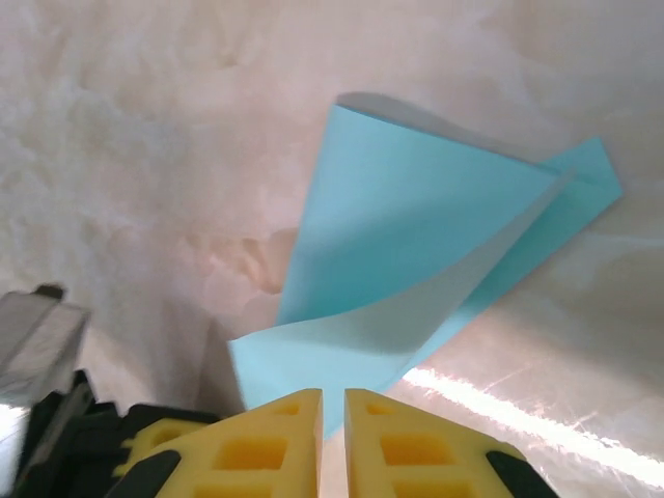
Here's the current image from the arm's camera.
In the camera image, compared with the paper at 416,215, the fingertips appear lower.
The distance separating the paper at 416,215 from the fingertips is 6 cm.
